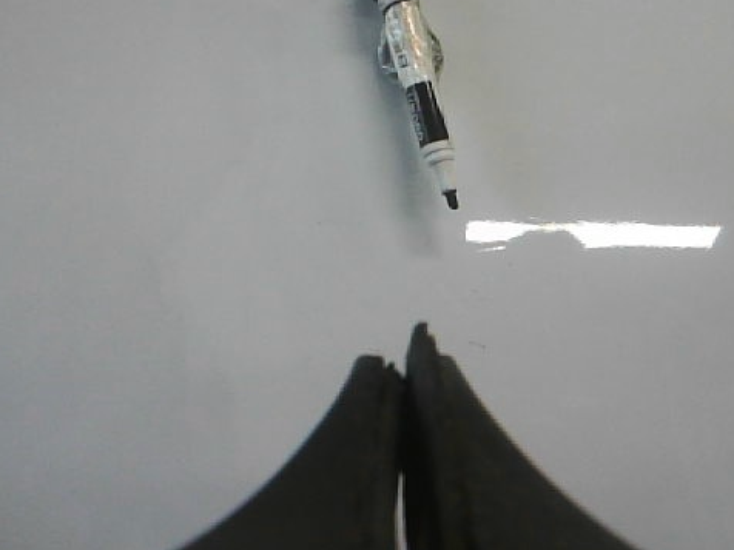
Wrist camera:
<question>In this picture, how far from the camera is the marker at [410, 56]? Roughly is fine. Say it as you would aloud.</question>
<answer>Thirty-four centimetres.</answer>
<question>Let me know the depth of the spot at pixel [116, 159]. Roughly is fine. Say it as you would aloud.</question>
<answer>Thirty-seven centimetres.</answer>
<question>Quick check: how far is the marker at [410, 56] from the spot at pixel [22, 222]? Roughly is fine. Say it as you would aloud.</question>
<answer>Twenty centimetres.</answer>
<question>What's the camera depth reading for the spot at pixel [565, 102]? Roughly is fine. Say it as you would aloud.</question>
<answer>Thirty-six centimetres.</answer>
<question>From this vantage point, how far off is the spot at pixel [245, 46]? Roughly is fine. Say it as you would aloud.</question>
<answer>Thirty-seven centimetres.</answer>
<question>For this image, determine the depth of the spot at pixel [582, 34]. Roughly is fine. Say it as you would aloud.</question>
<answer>Thirty-six centimetres.</answer>
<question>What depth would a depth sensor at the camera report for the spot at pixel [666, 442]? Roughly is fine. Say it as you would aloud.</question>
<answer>Thirty-six centimetres.</answer>
